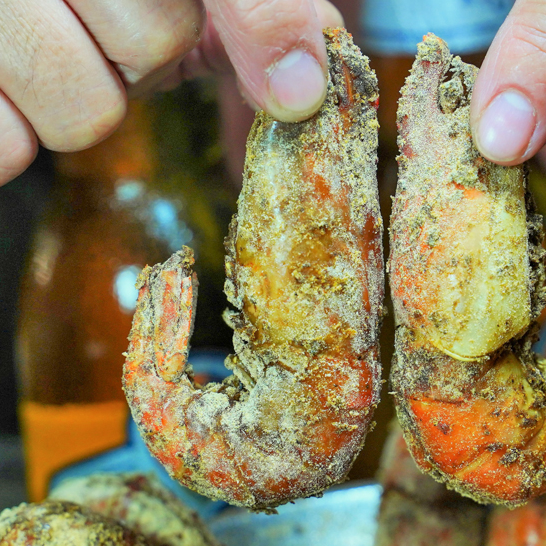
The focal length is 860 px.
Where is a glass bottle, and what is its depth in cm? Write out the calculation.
Location: (105, 268)
Opposite edges: (30, 496), (192, 85)
Apparent span = sqrt((192 - 30)**2 + (496 - 85)**2) = 442 px
Real span ~ 14.5 cm
Distance = focal length * real span / apparent span = 860 * 14.5 / 442 = 28.2 cm
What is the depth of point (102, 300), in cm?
27.6
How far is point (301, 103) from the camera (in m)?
0.15
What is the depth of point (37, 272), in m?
0.29
